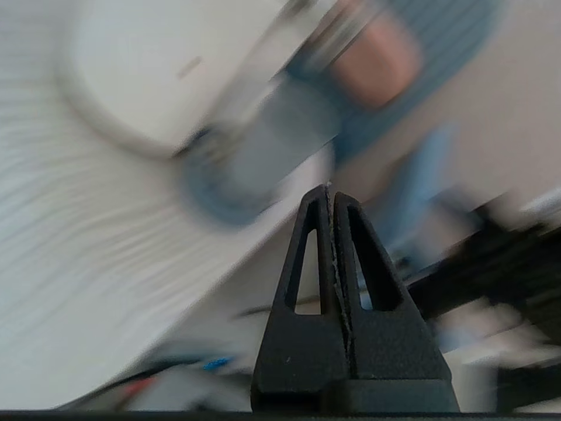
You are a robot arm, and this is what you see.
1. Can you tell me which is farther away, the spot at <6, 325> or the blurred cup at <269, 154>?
The blurred cup at <269, 154> is the farther one.
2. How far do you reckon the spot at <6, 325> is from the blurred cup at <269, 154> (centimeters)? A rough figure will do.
Approximately 27 cm.
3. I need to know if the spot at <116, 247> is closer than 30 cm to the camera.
No.
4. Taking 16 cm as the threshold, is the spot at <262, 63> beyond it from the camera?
Yes.
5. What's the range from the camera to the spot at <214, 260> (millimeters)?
About 440 mm from the camera.
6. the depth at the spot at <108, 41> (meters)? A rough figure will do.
Its depth is about 0.38 m.
